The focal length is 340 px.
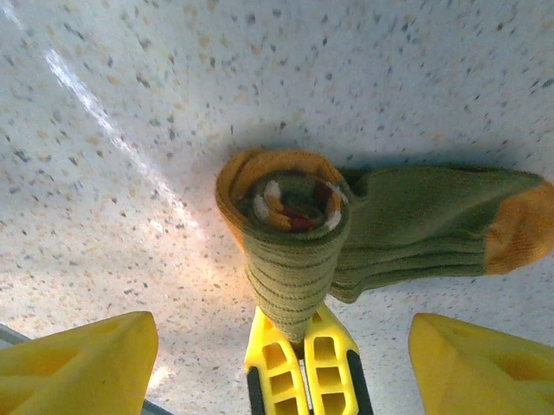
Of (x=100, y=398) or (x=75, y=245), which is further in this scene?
(x=75, y=245)

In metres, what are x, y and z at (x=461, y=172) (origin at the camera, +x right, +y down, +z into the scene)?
(0.088, -0.016, 0.159)

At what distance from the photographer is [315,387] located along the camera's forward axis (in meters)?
0.152

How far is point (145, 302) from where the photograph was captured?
0.189 m

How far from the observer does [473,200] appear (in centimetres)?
16.6

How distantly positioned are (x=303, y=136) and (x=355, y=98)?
0.086ft

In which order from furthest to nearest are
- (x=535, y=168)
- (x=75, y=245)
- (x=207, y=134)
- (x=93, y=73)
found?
(x=535, y=168) → (x=75, y=245) → (x=207, y=134) → (x=93, y=73)

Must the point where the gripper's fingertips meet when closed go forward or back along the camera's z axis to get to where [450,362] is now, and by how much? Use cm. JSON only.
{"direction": "back", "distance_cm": 2.2}

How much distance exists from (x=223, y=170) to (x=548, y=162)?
0.171 metres

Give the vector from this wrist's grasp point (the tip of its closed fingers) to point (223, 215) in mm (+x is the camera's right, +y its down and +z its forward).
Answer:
(-21, -31, 34)

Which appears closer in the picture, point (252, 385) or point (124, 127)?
point (124, 127)

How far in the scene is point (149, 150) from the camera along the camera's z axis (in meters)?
0.136

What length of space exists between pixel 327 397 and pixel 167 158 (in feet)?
0.421

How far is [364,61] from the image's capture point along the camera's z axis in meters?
0.129

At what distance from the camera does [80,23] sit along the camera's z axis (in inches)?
4.20

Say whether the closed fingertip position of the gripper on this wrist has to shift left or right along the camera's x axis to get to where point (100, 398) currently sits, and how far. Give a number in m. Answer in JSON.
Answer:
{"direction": "left", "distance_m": 0.037}

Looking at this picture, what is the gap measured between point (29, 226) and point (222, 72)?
0.360ft

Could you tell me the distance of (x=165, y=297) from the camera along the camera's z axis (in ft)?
0.623

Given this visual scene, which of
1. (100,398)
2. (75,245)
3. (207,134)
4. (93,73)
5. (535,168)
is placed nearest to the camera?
(100,398)

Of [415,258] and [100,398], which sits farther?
[415,258]

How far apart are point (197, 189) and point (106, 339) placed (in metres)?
0.086

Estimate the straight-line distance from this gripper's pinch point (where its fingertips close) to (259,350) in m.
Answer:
0.075

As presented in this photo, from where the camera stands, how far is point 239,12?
0.112 m

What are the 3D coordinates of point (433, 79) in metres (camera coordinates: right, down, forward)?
(0.065, -0.053, 0.138)

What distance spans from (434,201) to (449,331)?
0.102 metres

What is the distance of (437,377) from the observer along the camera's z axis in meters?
0.077

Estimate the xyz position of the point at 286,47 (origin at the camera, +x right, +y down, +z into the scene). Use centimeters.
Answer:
(0.4, -5.8, 12.2)
